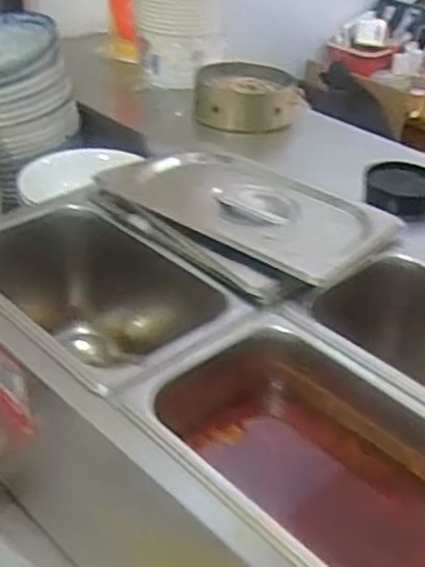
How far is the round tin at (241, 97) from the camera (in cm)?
103.2
